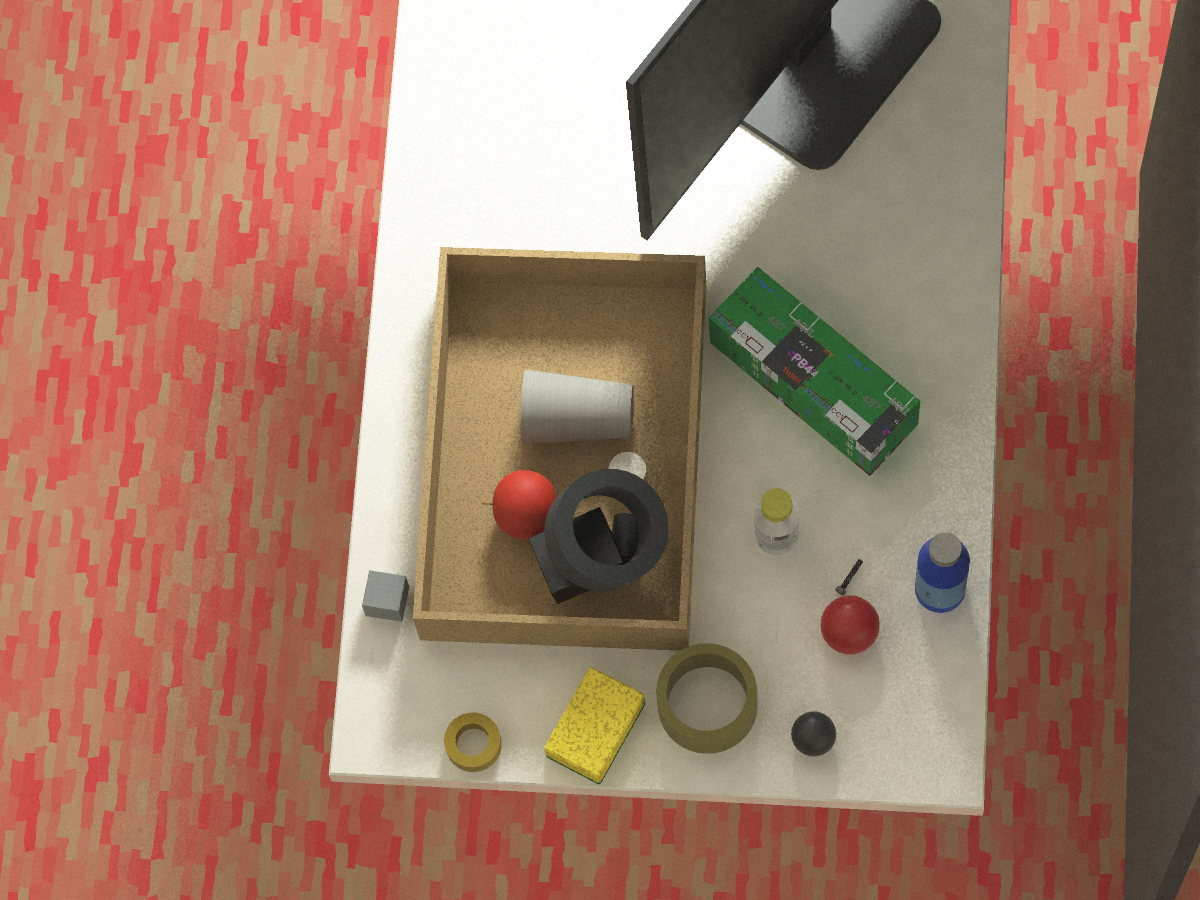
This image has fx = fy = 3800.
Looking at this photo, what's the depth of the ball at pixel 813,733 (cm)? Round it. 359 centimeters
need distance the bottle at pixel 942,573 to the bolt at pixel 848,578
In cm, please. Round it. 13 centimeters
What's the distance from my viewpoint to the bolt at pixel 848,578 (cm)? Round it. 367 centimeters
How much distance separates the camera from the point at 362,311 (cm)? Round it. 455 centimeters
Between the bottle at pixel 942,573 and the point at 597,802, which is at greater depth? the point at 597,802
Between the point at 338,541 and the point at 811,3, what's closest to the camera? the point at 811,3
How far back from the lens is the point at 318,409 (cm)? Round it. 451 centimeters
